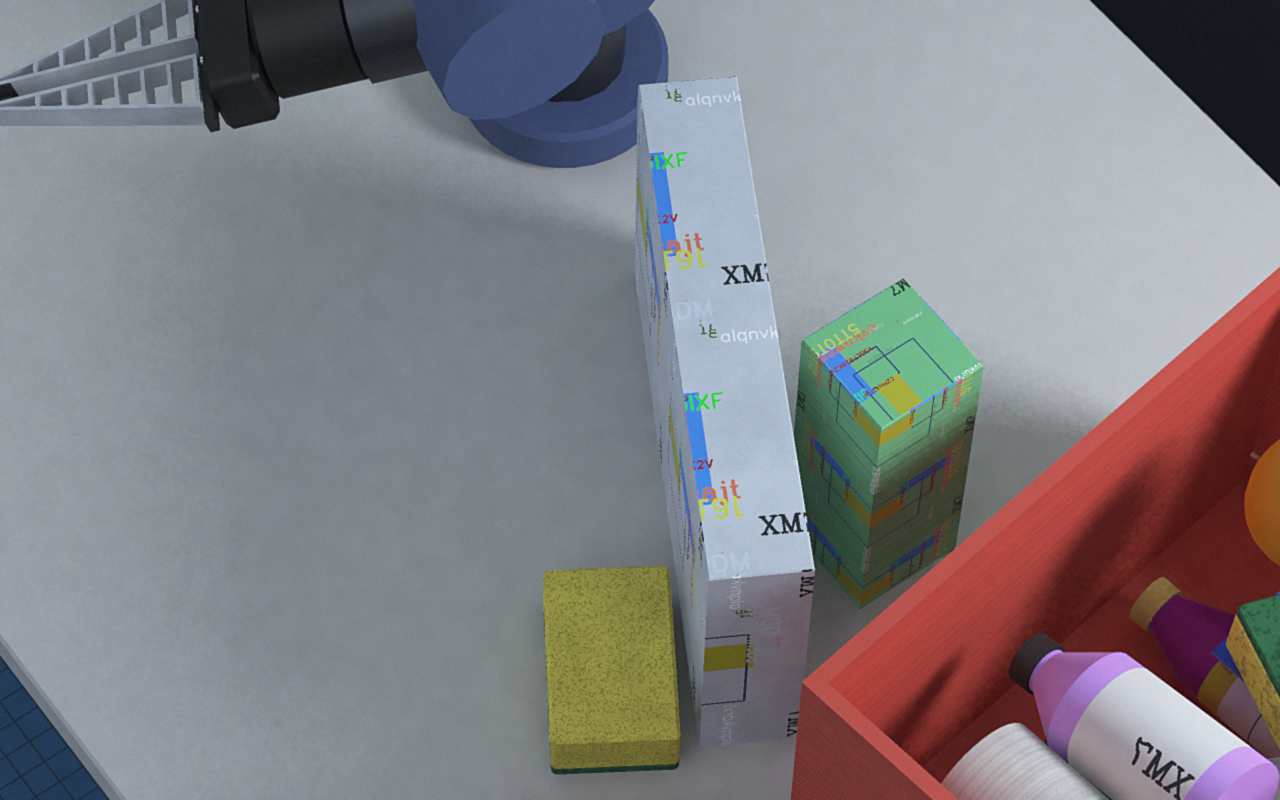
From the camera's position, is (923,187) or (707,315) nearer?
(707,315)

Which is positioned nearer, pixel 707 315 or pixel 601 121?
pixel 707 315

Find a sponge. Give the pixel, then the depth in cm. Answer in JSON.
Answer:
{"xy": [611, 670], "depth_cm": 221.8}

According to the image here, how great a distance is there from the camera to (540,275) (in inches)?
94.67

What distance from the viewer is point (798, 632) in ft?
7.01

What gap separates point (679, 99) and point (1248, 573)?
424mm

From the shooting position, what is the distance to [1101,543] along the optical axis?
2.20 meters

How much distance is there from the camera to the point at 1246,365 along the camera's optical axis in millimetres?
2188

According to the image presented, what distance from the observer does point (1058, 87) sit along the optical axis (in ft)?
8.15

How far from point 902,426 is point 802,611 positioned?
4.42 inches

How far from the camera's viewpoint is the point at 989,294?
2.40m

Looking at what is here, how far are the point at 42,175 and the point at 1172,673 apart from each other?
2.441ft

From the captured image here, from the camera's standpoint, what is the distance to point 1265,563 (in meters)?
2.30

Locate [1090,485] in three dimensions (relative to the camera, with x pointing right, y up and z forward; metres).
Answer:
(0.238, -0.045, 2.121)

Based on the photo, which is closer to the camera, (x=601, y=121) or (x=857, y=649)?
(x=857, y=649)

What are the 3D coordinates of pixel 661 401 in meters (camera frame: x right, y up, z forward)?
(0.012, -0.001, 2.286)

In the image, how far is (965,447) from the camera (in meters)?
2.21

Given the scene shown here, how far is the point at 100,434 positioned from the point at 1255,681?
27.14 inches
